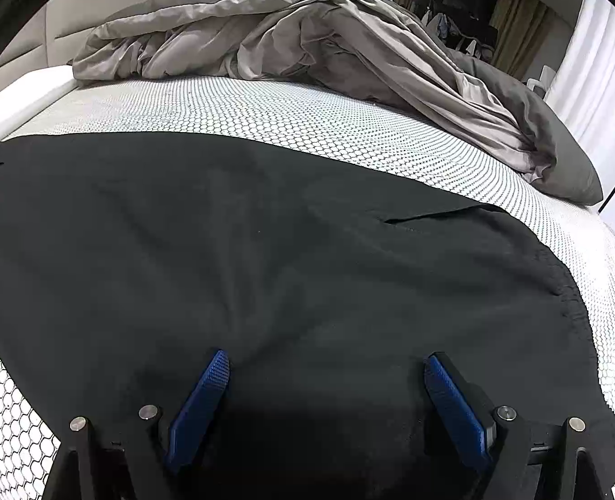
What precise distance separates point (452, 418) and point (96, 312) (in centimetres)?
18.1

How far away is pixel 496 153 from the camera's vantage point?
572 mm

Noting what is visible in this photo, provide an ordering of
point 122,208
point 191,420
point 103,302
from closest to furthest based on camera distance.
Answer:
1. point 191,420
2. point 103,302
3. point 122,208

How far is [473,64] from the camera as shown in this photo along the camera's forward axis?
21.29 inches

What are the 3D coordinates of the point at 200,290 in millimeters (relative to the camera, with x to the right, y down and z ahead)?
(-61, 22, 149)

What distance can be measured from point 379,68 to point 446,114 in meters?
0.195

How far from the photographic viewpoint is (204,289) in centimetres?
15.1

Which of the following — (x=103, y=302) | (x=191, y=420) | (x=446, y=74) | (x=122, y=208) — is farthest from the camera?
(x=446, y=74)

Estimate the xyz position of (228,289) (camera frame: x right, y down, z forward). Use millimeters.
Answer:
(-45, 22, 153)

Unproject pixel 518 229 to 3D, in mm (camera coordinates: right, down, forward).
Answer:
(201, -26, 211)

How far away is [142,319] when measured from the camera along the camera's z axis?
0.424ft

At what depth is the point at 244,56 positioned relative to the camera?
57.9 centimetres

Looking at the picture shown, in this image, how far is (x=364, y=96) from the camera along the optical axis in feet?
2.074

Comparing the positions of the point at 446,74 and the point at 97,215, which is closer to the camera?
the point at 97,215

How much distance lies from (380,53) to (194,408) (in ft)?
2.231

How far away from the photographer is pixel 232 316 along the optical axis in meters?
0.143

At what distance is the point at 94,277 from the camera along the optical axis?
5.48 inches

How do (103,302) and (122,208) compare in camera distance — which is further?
(122,208)

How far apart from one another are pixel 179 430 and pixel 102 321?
0.333 ft

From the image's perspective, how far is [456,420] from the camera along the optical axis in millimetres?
68

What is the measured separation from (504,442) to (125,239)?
0.221m

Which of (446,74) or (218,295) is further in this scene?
(446,74)

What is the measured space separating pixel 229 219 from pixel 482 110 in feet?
2.303
